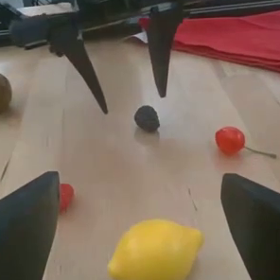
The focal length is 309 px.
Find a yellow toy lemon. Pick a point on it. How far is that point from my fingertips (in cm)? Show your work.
Where the fingertips would meet: at (143, 192), depth ≈ 10.9 cm
Yellow toy lemon: at (154, 253), depth ≈ 17.8 cm
Ahead = object depth - fingertip depth = 17.8 - 10.9 = 6.9 cm
Right of the fingertips ≈ 1.3 cm
Down from the fingertips ≈ 4.7 cm
Total distance = √(ahead² + right² + down²) = √(6.9² + 1.3² + 4.7²) = 8.4 cm
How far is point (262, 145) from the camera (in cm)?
28.6
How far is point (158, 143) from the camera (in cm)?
30.2
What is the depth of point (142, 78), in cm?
39.4
